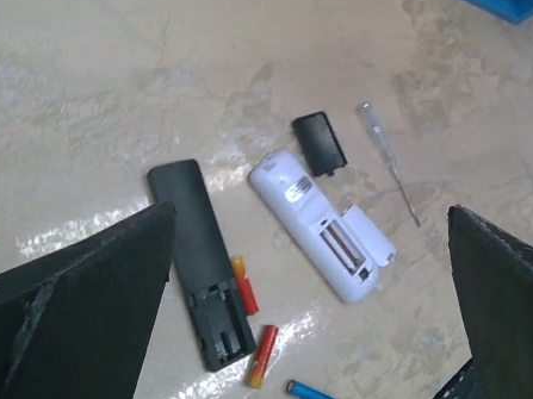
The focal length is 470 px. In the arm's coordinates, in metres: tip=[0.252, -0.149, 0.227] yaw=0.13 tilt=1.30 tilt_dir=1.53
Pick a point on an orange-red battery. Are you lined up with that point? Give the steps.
Orange-red battery: at (265, 348)
Where the gripper would land if lowered straight down: (157, 283)
Gap right in the image ≈ 0.082 m
Gap up in the image ≈ -0.041 m
Image right, in the arm's axes = (cos(yaw), sin(yaw)) = (cos(0.13), sin(0.13)) = (0.992, 0.130)
Image up, in the arm's axes = (-sin(yaw), cos(yaw)) = (-0.130, 0.992)
Move = gap right × image right + gap up × image up = 0.082 × (0.992, 0.130) + (-0.041) × (-0.130, 0.992) = (0.087, -0.030) m
Target = tip + move = (0.252, -0.149) + (0.087, -0.030) = (0.339, -0.179) m
Length of the move = √(0.087² + (-0.030)²) = 0.092 m
Lined up (within 0.02 m)? 0.092 ≥ 0.02, so no
